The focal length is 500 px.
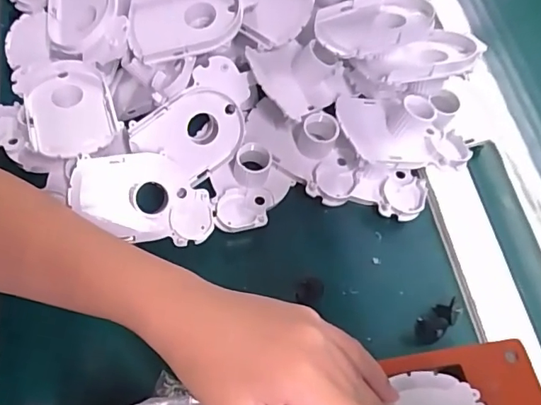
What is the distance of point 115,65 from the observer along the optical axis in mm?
422

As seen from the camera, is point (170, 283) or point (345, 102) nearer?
point (170, 283)

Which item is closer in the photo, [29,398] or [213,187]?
[29,398]

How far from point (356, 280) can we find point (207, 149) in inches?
5.93

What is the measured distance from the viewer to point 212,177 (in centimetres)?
39.3

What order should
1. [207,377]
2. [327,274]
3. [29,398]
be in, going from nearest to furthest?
[207,377] < [29,398] < [327,274]

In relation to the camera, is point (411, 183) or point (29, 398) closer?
point (29, 398)

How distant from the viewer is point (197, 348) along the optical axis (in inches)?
9.27

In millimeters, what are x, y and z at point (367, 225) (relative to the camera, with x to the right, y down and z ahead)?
(75, 19, 409)

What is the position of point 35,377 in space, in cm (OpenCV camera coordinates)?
(-16.0, 12.0, 32.0)

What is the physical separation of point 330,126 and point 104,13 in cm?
19.6

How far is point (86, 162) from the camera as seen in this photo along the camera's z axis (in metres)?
0.346

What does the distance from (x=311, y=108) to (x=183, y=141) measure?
102 millimetres

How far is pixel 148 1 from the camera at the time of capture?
38.8cm

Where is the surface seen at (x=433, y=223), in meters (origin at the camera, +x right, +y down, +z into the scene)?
(0.126, 0.018, 0.418)

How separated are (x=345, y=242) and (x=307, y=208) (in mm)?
39

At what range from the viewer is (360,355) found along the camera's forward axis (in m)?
0.274

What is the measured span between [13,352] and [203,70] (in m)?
0.243

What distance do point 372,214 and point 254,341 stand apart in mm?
205

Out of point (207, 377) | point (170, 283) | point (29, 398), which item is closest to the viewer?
point (207, 377)

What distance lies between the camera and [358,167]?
0.389 m

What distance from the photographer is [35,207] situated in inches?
11.77

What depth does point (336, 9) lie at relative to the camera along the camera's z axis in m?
0.418
